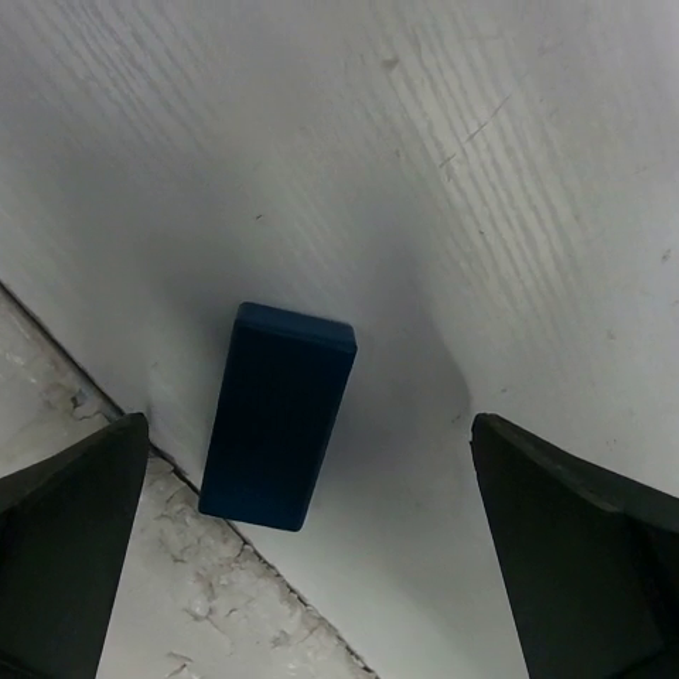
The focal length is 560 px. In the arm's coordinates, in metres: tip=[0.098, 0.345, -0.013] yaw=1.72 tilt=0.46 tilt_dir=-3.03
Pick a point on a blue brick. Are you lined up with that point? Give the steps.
Blue brick: at (277, 413)
Going straight down, the gripper lands at: (314, 415)
Error right in the picture ≈ -0.009 m
Error up in the picture ≈ 0.007 m
Picture right, in the arm's axes = (cos(yaw), sin(yaw)) = (cos(1.72), sin(1.72)) = (-0.149, 0.989)
Picture up, in the arm's axes = (-sin(yaw), cos(yaw)) = (-0.989, -0.149)
Move = error right * picture right + error up * picture up = -0.009 * (-0.149, 0.989) + 0.007 * (-0.989, -0.149) = (-0.006, -0.010) m
Goal = tip + move = (0.098, 0.345) + (-0.006, -0.010) = (0.092, 0.335) m
Distance to move = sqrt((-0.006)^2 + (-0.010)^2) = 0.012 m
Lined up (within 0.02 m)? 0.012 < 0.02, so yes
